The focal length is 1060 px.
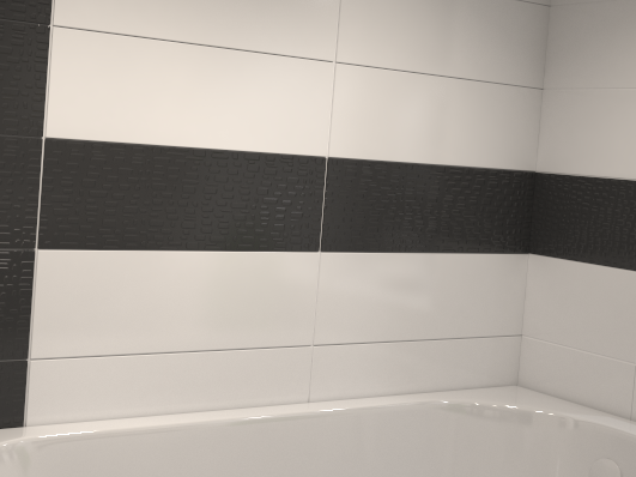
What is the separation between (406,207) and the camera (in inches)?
132

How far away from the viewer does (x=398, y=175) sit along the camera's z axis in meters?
3.31

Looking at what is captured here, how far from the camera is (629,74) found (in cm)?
339

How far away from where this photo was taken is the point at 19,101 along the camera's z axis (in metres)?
2.54

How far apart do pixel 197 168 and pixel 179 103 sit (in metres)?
0.18

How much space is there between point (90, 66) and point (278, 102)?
59 centimetres

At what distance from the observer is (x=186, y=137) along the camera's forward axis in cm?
284

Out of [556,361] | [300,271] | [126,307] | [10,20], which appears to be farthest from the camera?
[556,361]

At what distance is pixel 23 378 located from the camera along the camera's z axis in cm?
263

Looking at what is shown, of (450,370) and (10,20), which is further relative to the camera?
(450,370)

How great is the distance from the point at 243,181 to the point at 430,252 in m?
0.76

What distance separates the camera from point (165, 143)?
280 centimetres

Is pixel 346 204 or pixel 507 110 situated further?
pixel 507 110

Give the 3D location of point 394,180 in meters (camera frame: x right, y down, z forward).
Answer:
(0.23, -0.18, 3.30)

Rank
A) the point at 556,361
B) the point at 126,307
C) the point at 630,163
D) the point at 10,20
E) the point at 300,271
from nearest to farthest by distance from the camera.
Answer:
the point at 10,20, the point at 126,307, the point at 300,271, the point at 630,163, the point at 556,361

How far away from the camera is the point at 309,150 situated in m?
3.09

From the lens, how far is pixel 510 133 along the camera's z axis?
3.59 m

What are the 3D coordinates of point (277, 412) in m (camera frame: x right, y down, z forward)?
(-0.12, 0.49, 3.04)

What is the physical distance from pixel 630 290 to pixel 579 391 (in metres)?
0.38

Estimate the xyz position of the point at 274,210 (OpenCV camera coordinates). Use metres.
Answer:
(-0.12, -0.08, 3.05)

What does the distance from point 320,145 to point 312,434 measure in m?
0.83

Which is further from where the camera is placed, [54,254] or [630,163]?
[630,163]

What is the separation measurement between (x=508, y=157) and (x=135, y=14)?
1.45 metres
